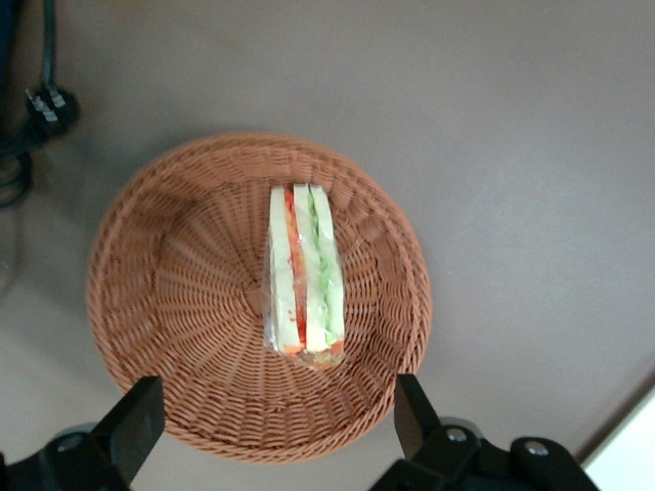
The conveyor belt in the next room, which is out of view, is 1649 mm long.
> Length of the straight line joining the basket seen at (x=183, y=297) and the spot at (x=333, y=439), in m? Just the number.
0.191
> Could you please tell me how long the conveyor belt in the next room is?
The conveyor belt in the next room is 1649 mm long.
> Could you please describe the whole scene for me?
A round woven basket sits on a plain grey surface, holding a layered sandwich in clear wrapping. Two black gripper fingers reach in from the bottom edge, and some dark cables are visible at the upper left. Part of a pale object shows in the lower right corner.
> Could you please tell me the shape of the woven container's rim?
Round, like a circle
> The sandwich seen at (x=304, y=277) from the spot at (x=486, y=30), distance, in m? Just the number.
0.263
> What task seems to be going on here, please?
The gripper seems to be either placing a packaged food item or getting ready to pick it up.
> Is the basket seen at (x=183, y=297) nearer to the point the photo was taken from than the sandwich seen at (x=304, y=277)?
No.
